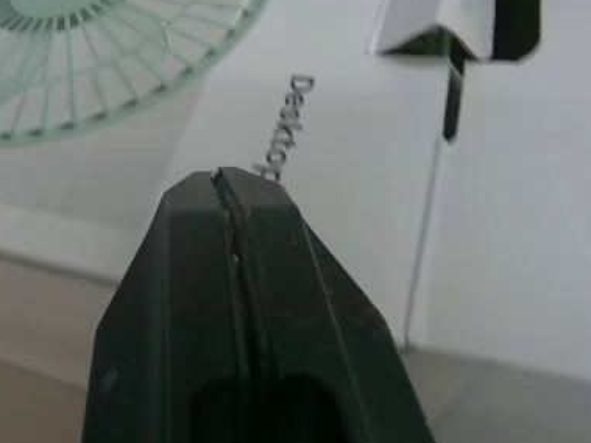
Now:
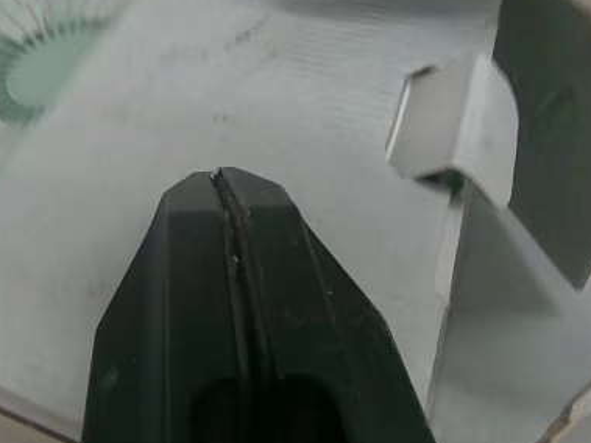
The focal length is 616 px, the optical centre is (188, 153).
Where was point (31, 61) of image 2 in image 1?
out of view
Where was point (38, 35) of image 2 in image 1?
out of view
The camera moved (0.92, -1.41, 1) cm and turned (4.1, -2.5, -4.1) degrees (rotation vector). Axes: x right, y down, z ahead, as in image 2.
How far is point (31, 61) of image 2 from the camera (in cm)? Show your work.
Same point in image 1: out of view, so can't triangulate
Depth by eye ≈ 16.2 cm
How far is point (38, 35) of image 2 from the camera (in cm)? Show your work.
Same point in image 1: out of view, so can't triangulate
Depth by eye ≈ 17.1 cm
